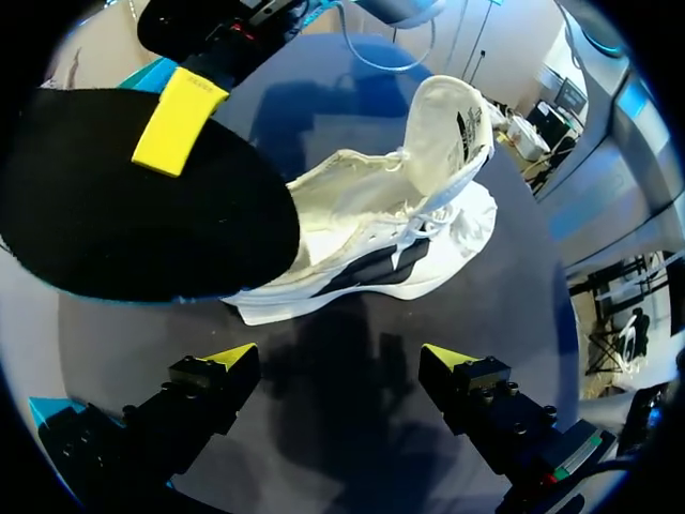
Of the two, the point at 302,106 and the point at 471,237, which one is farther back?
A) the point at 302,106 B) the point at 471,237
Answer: A) the point at 302,106
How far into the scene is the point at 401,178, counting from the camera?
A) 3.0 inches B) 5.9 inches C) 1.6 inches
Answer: B) 5.9 inches
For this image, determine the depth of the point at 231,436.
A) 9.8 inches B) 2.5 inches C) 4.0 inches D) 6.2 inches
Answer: D) 6.2 inches
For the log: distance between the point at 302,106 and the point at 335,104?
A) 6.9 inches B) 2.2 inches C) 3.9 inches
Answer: B) 2.2 inches
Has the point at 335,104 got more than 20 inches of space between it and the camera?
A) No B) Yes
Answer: A) No
